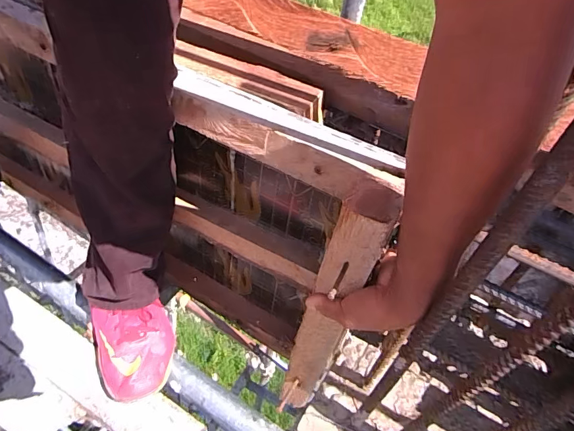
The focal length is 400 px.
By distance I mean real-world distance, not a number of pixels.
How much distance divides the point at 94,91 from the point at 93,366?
478mm

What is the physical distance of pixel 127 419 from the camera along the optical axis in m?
0.605

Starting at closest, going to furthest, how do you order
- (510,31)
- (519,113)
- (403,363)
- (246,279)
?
(510,31) → (519,113) → (403,363) → (246,279)

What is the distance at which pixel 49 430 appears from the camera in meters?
0.586

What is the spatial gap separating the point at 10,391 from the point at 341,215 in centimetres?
60.4

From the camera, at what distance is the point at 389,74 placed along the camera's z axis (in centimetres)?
45.3

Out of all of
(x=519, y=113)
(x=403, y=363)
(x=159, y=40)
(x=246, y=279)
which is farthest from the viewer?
(x=246, y=279)

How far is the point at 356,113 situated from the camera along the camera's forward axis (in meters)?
0.550

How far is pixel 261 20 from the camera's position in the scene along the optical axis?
509 millimetres

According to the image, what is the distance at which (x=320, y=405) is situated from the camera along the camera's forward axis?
25.43 inches

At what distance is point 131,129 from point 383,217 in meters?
0.269

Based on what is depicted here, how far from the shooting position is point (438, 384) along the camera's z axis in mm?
677

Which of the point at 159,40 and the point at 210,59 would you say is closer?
the point at 159,40

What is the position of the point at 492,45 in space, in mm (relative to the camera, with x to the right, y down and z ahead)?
(102, -84, 196)

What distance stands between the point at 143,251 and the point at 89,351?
0.246 metres

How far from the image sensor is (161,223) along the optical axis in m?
0.547

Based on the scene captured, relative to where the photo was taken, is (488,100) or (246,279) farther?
(246,279)

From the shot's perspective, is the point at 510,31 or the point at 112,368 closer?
the point at 510,31

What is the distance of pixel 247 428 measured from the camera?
23.71 inches

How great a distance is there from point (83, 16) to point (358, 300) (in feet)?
1.186

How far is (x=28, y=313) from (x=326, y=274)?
1.920ft

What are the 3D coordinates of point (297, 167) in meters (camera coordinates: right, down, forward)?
(0.012, -0.054, 0.443)

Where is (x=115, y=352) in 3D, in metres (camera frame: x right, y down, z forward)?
(-0.260, 0.207, 0.602)
